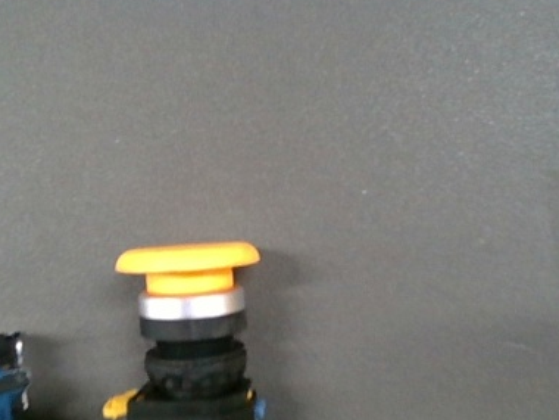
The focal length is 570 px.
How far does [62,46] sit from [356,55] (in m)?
0.092

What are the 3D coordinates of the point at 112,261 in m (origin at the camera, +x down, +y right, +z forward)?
(0.016, -0.052, 0.175)

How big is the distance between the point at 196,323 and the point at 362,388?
2.23 inches

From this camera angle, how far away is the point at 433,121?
174 millimetres

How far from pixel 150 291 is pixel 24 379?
2.25 inches

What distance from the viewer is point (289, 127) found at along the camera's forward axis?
0.176 meters

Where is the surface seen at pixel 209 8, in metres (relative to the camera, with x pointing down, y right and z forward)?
(-0.062, -0.022, 0.180)

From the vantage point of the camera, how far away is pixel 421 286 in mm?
170

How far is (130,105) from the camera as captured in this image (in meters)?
0.179

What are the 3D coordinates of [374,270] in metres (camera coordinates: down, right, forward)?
(0.018, 0.028, 0.171)

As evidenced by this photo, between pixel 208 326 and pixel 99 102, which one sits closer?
pixel 208 326

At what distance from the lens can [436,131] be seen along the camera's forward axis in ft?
0.571

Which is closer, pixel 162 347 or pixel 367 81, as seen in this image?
pixel 162 347

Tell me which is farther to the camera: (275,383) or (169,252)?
(275,383)

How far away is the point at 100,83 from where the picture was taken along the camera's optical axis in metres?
0.180

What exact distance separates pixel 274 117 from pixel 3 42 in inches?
3.56

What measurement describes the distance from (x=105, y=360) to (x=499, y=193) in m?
0.130

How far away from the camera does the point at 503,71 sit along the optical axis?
0.573 feet

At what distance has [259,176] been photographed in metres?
0.175

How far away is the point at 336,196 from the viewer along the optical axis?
174 millimetres

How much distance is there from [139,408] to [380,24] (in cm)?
13.1
